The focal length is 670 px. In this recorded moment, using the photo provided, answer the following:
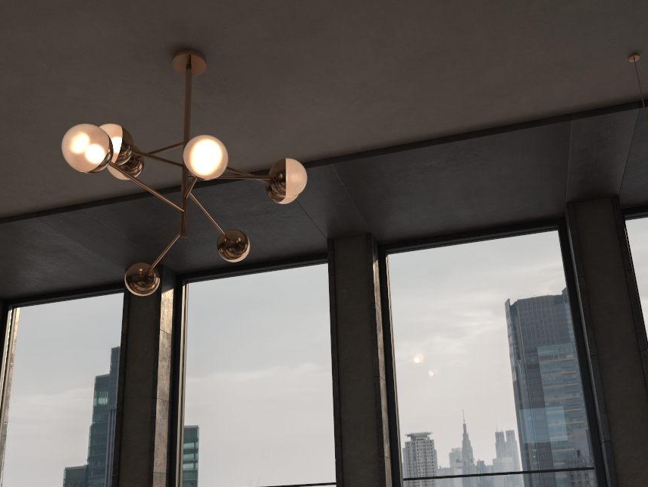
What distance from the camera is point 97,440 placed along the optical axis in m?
5.90

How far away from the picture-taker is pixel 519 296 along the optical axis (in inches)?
207

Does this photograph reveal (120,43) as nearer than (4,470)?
Yes

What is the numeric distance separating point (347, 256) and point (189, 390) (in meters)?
1.83

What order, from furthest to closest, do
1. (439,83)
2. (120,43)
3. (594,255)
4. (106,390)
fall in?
1. (106,390)
2. (594,255)
3. (439,83)
4. (120,43)

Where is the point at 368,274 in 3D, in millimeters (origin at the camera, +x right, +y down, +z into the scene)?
(361, 255, 5388)

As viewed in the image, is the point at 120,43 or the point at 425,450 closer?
the point at 120,43

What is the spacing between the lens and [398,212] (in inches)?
204

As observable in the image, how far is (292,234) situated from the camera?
5520mm

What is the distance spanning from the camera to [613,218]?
4.99 m

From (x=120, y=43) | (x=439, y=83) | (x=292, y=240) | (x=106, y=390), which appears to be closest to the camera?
(x=120, y=43)

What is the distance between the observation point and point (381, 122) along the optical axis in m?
4.16

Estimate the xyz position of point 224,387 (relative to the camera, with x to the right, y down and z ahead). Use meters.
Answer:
(-0.86, 1.24, 5.72)

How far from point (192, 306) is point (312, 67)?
10.2ft

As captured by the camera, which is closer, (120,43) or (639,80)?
(120,43)

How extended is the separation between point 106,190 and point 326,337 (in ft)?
6.86

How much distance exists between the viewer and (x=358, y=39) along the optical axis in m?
3.47

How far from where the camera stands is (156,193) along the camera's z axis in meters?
3.06

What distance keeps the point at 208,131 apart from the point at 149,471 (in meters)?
2.84

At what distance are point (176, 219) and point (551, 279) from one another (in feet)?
9.70

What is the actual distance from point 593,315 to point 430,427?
58.1 inches

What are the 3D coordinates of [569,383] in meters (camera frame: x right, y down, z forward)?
(1.84, 1.04, 4.89)

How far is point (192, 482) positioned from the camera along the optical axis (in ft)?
18.0
